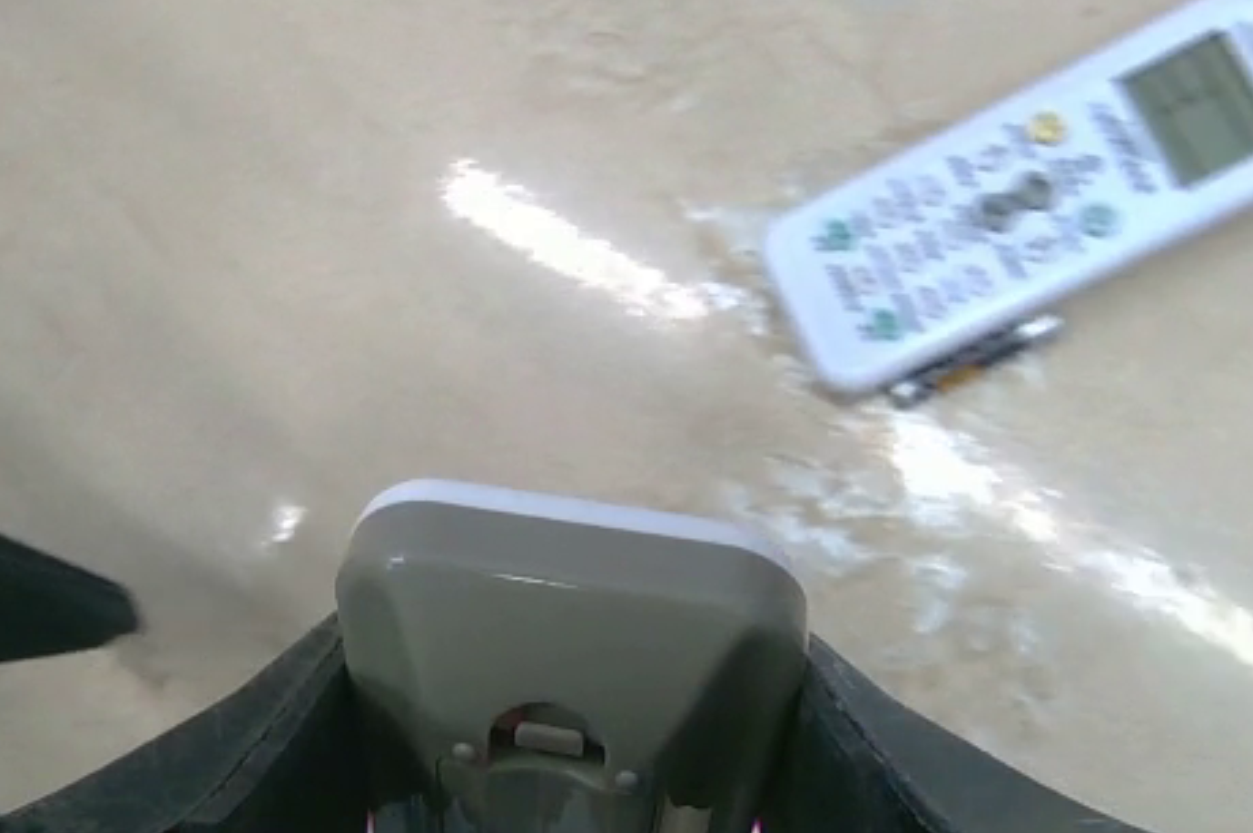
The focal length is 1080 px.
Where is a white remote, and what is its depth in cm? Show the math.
Location: (1218, 107)
Edges: (1014, 97), (1104, 277)
Apparent span = sqrt((1104 - 1014)^2 + (277 - 97)^2) = 201 px
Real span: about 4.8 cm
Depth = focal length * real span / apparent span = 1080 * 4.8 / 201 = 25.8 cm
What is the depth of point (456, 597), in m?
0.108
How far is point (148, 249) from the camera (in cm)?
33.4
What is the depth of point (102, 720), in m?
0.330
